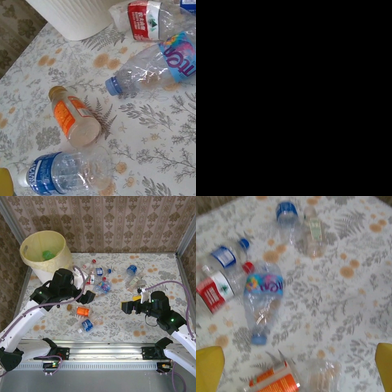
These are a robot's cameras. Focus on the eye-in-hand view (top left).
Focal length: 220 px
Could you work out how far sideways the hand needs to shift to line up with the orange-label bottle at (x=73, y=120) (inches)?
2.7 inches to the left

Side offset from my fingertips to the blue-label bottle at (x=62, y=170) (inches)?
3.0 inches to the left

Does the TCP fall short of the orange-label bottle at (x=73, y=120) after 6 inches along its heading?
yes

